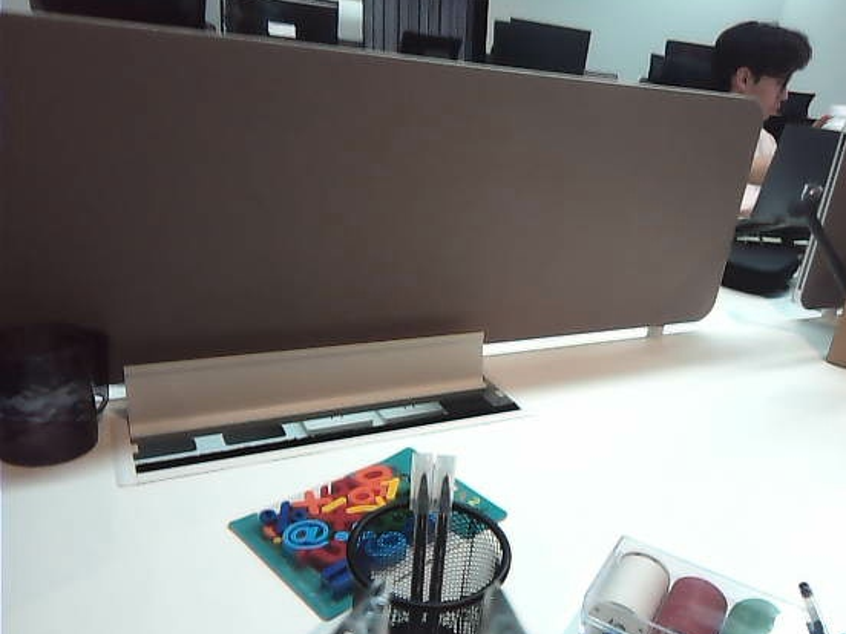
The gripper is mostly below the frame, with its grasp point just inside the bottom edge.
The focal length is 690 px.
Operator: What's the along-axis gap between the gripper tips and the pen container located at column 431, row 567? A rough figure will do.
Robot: 0.23 m forward.
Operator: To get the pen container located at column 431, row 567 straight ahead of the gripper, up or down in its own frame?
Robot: Down.
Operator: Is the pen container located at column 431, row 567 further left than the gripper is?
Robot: Yes.
